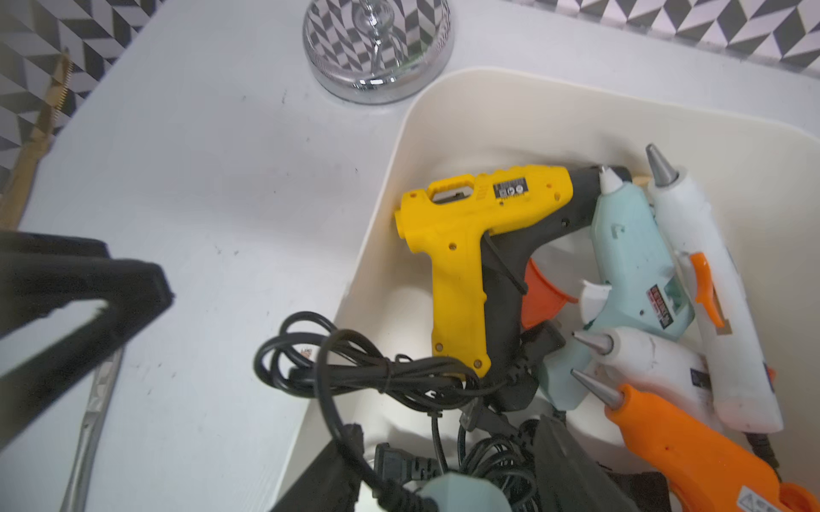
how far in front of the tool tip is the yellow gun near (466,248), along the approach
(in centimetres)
9.1 centimetres
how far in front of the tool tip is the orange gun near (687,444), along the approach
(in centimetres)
2.1 centimetres
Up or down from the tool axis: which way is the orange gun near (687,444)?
down
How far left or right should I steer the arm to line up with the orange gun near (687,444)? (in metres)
right by 0.119 metres
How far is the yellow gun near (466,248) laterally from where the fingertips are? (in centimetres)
right by 2.3 centimetres
